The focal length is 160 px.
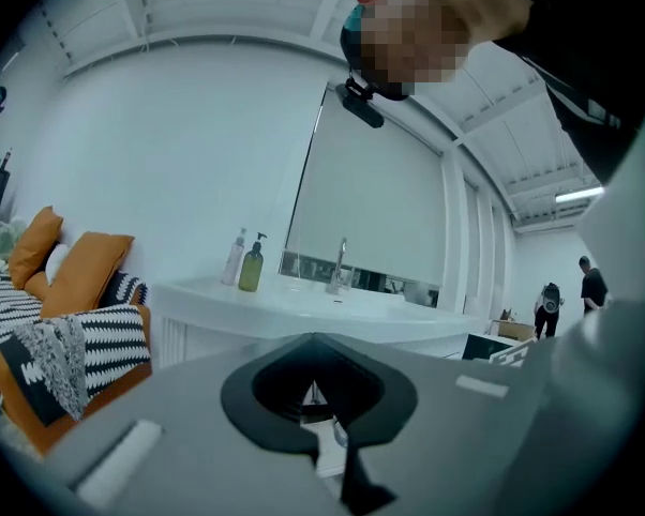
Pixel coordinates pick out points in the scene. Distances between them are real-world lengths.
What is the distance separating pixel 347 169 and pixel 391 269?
79.8cm

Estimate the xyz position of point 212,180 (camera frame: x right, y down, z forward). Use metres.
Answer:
(-0.516, -0.370, 0.625)

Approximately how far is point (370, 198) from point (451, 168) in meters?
1.39

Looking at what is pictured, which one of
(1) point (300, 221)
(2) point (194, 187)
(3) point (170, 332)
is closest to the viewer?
(3) point (170, 332)

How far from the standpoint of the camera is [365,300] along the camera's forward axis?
810mm

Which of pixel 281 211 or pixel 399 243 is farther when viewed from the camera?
pixel 399 243

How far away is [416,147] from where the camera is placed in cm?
142.6

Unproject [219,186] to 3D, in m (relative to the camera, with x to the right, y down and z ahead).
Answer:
(-0.481, -0.335, 0.636)

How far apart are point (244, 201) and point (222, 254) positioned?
263mm

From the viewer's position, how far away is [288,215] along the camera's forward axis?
0.75 m

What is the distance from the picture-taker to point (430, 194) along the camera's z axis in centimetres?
142.6

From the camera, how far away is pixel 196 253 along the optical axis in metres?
0.59

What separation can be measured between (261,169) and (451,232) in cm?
181.8

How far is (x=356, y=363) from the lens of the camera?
7.0cm

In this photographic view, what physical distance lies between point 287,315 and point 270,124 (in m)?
1.01

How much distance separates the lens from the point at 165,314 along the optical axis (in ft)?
0.55

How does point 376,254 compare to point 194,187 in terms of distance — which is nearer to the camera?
point 194,187

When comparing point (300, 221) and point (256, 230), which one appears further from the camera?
point (300, 221)

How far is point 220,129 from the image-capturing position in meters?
0.63

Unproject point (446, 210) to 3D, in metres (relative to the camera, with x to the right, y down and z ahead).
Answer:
(1.374, -0.518, 1.525)

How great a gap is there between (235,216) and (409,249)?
1264mm

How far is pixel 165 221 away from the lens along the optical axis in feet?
1.78

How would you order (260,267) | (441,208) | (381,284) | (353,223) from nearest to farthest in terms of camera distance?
(260,267) < (353,223) < (381,284) < (441,208)
